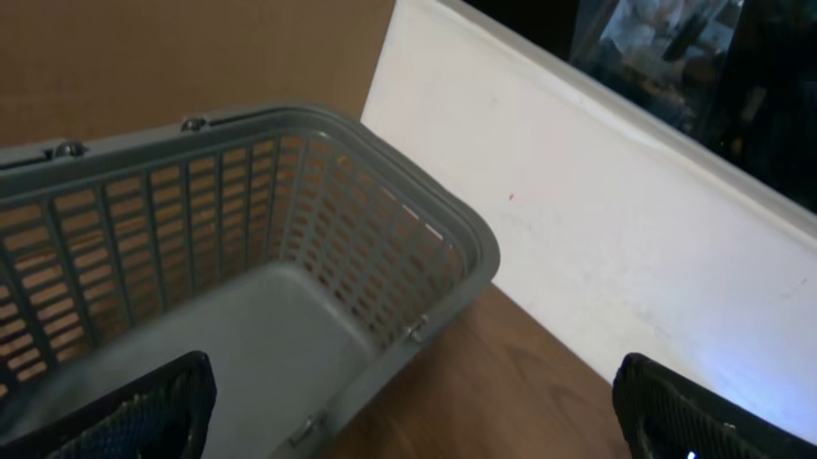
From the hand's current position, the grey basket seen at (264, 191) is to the left.
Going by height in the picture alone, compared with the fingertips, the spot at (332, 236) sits higher.
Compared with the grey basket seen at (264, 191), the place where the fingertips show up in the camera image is lower.
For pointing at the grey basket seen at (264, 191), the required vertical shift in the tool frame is down.
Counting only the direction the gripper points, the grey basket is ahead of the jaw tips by 0.387 m.
